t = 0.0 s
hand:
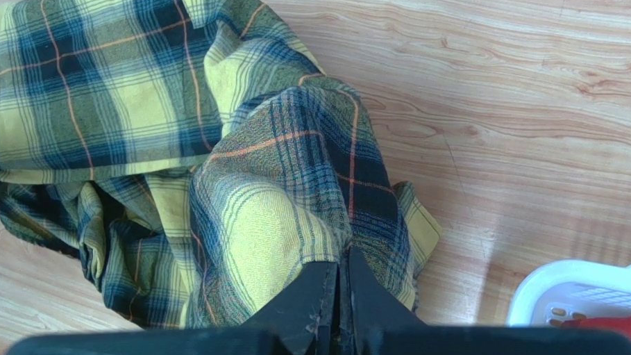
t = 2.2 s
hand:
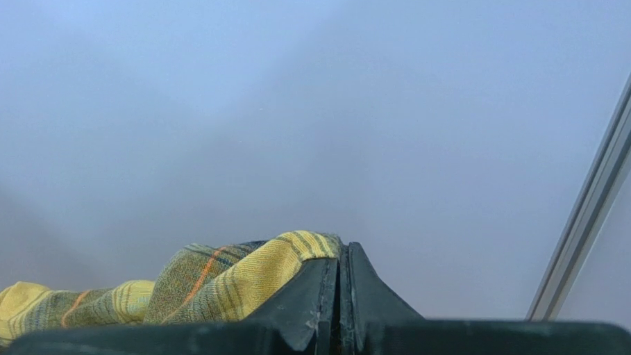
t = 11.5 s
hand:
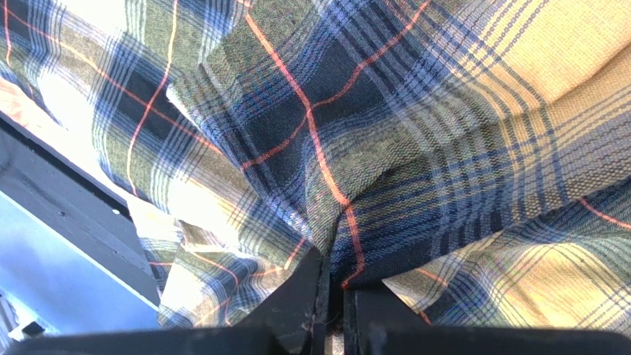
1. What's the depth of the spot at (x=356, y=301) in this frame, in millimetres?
91 millimetres
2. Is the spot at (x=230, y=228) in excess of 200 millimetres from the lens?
yep
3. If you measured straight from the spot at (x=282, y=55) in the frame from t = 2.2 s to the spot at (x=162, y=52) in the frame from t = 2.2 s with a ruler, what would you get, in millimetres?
149 millimetres
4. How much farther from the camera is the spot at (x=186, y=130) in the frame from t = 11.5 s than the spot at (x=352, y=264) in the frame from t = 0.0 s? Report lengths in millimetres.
197 millimetres
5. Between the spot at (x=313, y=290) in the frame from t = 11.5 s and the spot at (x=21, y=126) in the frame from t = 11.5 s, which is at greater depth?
the spot at (x=21, y=126) in the frame from t = 11.5 s
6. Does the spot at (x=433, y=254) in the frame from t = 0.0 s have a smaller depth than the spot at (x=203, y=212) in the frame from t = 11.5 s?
nope
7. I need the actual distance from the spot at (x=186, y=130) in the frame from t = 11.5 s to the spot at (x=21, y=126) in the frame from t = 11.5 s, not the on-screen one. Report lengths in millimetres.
267 millimetres
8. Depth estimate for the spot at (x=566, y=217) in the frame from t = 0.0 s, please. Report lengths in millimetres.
360 millimetres
